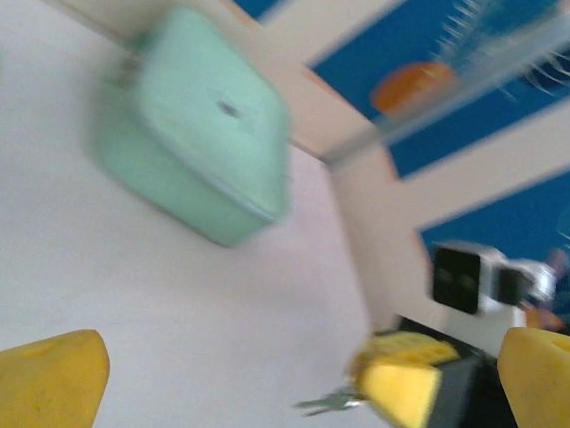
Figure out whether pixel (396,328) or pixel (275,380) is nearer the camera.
Pixel (396,328) is in front.
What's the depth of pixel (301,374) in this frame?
Estimated at 51.7 cm.
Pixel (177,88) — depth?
I'd say 40.7 cm.
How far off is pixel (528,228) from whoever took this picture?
About 66.5 cm from the camera.
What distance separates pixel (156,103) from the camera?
That's 36.9 cm.
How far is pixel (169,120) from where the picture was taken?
It's roughly 37.4 cm from the lens.
